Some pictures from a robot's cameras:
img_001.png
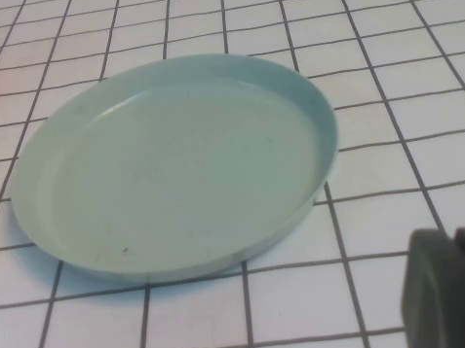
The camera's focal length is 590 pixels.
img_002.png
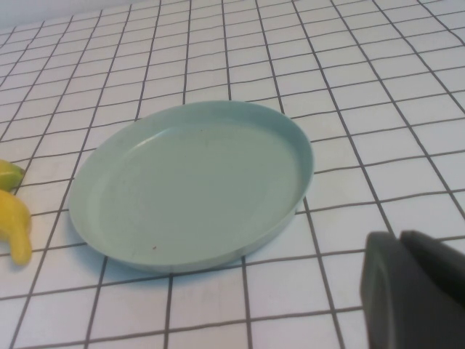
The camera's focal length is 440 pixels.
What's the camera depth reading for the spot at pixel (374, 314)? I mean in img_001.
Approx. 27.6 centimetres.
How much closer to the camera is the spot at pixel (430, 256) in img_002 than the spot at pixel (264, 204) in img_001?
23.6 centimetres.
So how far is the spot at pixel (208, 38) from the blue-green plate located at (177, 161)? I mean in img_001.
Approx. 15.7 centimetres.
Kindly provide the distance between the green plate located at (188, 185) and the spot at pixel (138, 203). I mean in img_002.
Approx. 4.4 centimetres.
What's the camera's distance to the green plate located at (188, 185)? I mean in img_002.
Approx. 37.1 centimetres.
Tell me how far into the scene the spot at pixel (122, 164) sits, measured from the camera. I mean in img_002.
Approx. 40.4 centimetres.
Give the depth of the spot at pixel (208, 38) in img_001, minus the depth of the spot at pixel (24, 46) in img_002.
-19.9 centimetres.
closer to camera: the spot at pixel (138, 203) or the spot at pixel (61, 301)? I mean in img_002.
The spot at pixel (61, 301).
